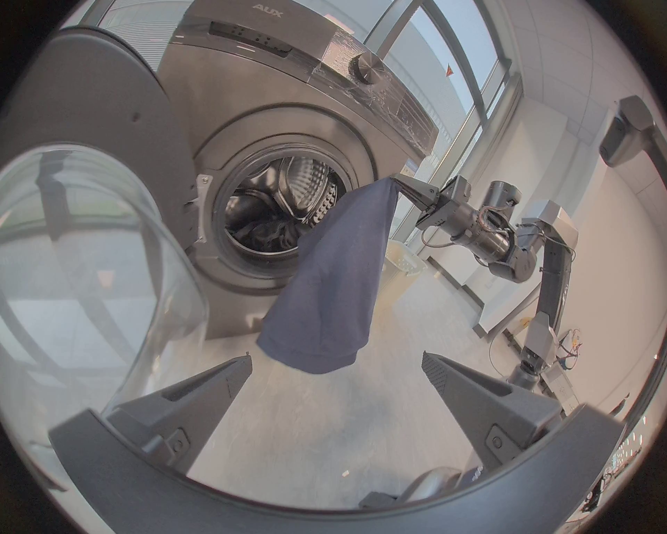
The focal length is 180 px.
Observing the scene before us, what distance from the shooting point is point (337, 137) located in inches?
11.67

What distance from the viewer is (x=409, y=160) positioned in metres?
0.406

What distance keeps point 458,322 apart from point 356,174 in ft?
5.695

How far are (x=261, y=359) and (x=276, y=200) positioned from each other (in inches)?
22.35

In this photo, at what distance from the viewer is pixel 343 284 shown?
0.250 m

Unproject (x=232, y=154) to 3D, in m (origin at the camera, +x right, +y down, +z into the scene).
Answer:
(-0.160, -0.177, 0.234)

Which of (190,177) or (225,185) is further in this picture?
(225,185)

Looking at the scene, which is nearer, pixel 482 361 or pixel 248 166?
pixel 248 166

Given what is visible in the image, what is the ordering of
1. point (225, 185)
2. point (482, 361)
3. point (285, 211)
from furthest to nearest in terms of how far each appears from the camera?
point (482, 361), point (285, 211), point (225, 185)

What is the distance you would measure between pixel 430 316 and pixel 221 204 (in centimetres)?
150.0

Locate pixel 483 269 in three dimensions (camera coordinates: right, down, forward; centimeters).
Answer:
(202.9, 5.2, 201.2)

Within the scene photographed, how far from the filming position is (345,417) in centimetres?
51.1

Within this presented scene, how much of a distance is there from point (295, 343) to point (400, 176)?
0.299 meters

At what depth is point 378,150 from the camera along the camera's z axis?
34.7 cm

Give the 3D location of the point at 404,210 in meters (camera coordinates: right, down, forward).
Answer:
(0.846, -0.670, 2.024)

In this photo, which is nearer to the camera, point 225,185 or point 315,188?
point 225,185

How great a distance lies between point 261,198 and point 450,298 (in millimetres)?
2070

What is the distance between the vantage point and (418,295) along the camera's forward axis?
149.1 cm

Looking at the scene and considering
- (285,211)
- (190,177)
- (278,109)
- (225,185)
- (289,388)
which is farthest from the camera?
(285,211)

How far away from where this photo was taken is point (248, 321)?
0.535 metres

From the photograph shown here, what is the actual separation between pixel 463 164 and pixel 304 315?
7.913 feet

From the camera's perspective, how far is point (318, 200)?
0.730m

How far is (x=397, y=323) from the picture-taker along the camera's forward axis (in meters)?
1.056
